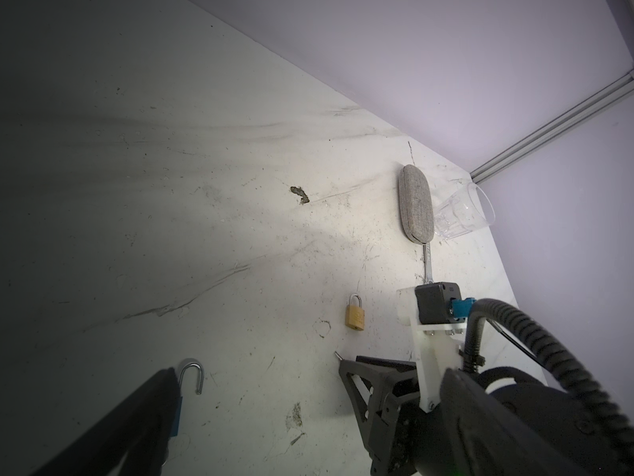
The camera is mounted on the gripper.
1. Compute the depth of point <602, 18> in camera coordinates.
approx. 19.1in
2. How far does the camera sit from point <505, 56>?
approx. 20.8in
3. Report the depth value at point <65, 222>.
approx. 8.5in
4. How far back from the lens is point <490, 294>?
approx. 22.8in
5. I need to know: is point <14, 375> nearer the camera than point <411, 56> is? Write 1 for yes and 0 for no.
1
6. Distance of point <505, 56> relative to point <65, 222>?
approx. 28.8in
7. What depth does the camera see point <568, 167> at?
approx. 25.6in
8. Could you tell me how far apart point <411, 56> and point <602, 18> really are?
approx. 13.2in
